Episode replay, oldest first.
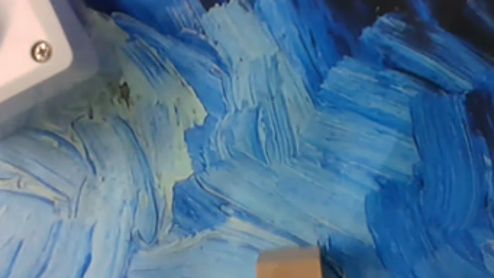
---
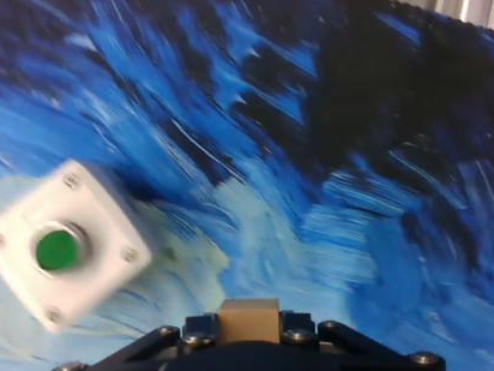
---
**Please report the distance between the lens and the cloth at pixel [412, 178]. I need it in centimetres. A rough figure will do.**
Estimated at 38 cm.

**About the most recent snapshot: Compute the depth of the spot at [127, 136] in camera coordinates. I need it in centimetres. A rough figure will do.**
Around 37 cm.

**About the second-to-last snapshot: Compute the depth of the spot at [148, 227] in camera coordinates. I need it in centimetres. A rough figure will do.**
Close to 31 cm.

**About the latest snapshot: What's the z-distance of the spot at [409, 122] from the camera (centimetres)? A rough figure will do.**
I'd estimate 37 cm.

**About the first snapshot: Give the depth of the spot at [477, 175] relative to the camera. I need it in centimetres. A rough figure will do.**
That's 30 cm.

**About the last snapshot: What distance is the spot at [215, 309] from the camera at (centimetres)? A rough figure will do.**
About 37 cm.

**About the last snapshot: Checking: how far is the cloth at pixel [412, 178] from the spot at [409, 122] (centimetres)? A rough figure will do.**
About 4 cm, straight-line.

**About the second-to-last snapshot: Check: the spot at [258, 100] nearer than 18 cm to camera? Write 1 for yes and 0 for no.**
0

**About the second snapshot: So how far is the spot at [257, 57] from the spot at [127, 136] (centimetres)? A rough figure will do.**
Roughly 11 cm in a straight line.

